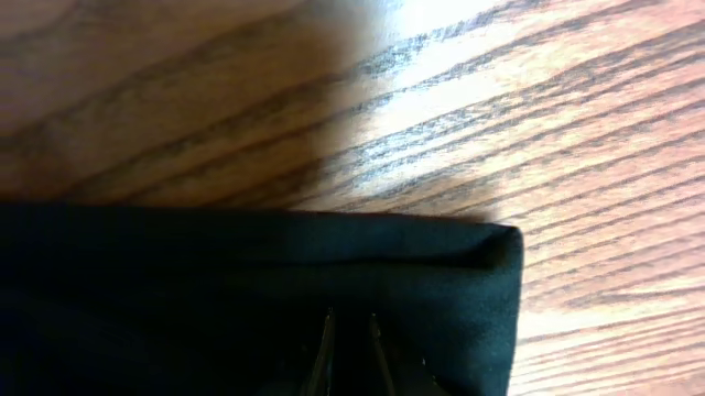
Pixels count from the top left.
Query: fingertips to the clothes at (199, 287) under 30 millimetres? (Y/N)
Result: N
